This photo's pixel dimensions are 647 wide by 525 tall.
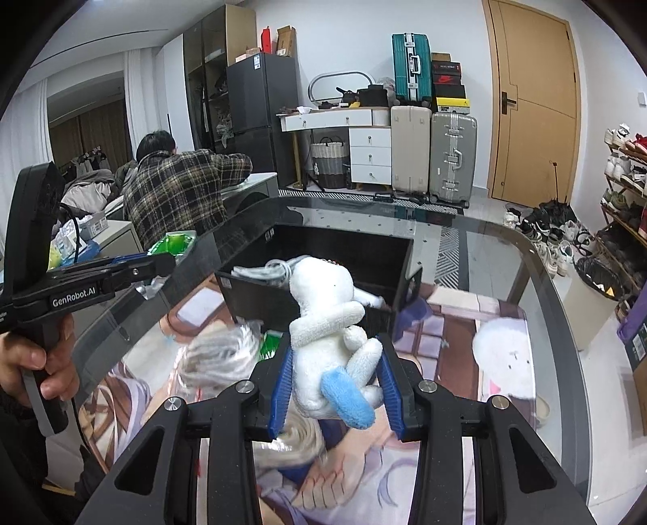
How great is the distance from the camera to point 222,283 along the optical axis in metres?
0.231

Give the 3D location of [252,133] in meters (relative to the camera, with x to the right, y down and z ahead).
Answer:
(-0.814, -1.427, 2.021)

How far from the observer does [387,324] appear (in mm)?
181

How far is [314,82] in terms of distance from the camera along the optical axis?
184.7 centimetres

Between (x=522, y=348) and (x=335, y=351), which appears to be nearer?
(x=335, y=351)

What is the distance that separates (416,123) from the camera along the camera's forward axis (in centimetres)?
148.5

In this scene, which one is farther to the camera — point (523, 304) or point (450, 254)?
point (450, 254)

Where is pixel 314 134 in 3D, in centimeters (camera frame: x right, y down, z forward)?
(-21.3, -149.5, 223.7)

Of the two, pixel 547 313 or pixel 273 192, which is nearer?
pixel 547 313

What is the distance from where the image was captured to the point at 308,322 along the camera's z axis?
108 mm

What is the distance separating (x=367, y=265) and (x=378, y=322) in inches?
4.80

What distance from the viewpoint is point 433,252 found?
384 millimetres

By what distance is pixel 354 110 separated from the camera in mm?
1608

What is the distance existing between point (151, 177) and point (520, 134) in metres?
2.591

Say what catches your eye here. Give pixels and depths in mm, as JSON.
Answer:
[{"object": "bagged cloth roll", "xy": [299, 440], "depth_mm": 145}, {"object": "black box", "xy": [259, 295], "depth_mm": 217}, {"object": "plaid shirt", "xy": [178, 194], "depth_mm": 690}, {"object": "printed mat", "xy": [441, 335], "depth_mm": 241}]

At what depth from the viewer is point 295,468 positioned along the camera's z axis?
145mm

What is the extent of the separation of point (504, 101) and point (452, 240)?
213.4 centimetres

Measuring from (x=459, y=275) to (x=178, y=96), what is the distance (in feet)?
11.638
